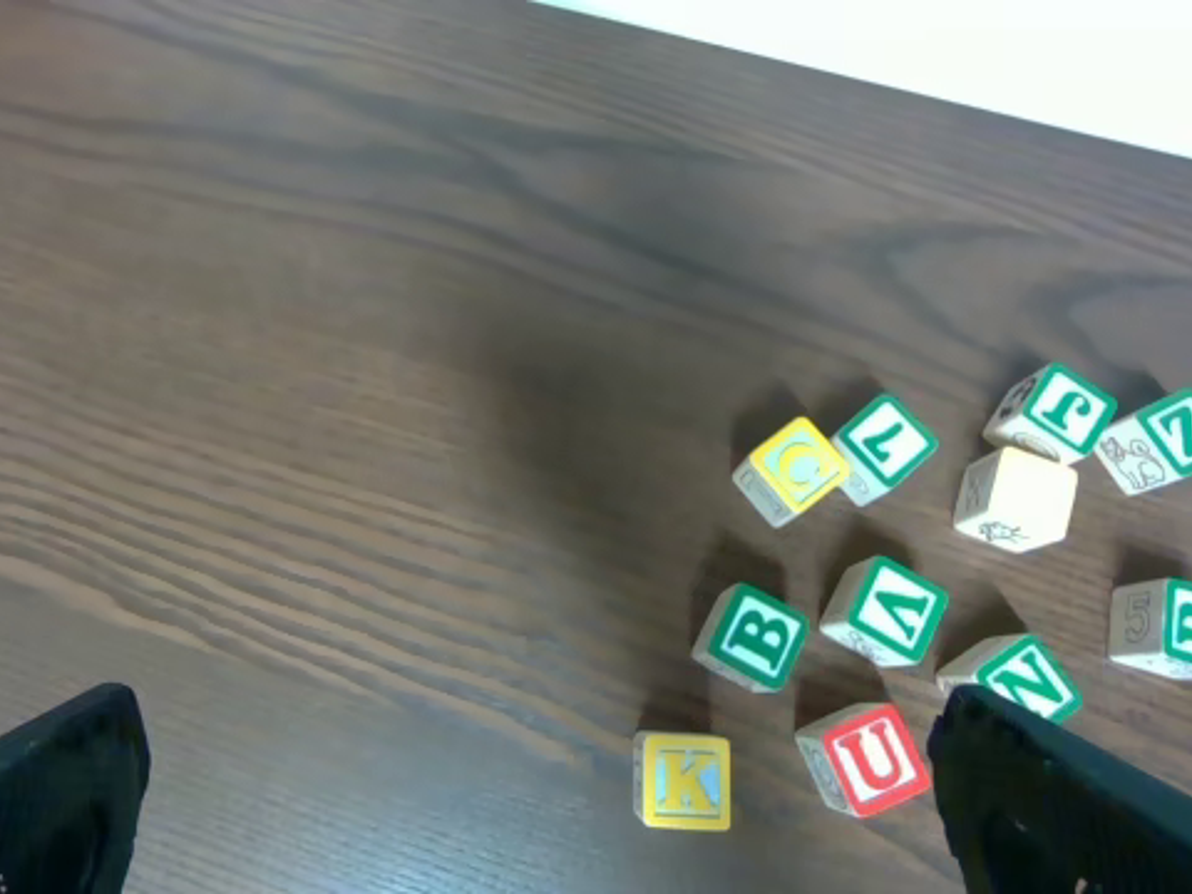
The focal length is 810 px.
How must the cube at column 870, row 773 translate in the camera frame (left/right, up/down, forward/back) to arrive where the block at column 1019, row 487 is? Answer: 0.070 m right; 0.098 m up; 0.030 m forward
Based on the photo, is the cube at column 870, row 773 narrow enough to grip with fingers that open to 0.019 m? Answer: no
